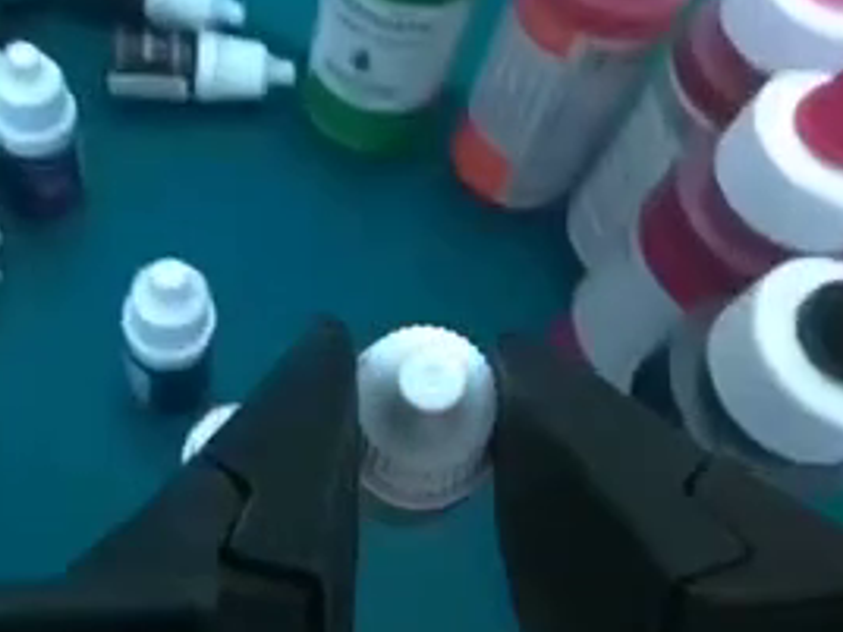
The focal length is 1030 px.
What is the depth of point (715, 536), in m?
0.063
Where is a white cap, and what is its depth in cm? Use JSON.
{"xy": [426, 375], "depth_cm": 9.7}
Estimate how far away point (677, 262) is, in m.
0.181
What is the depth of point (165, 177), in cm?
25.6
